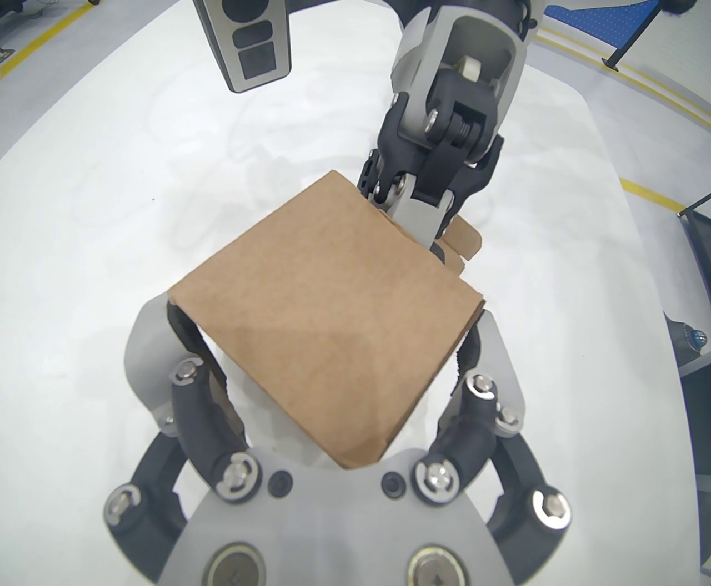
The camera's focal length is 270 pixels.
Please check if the carton's width goes beyond 6 centimeters.
Answer:
Yes.
Where along the depth axis is the carton, counting from the camera in centimetres? Leave out the unit.
Answer:
8.4
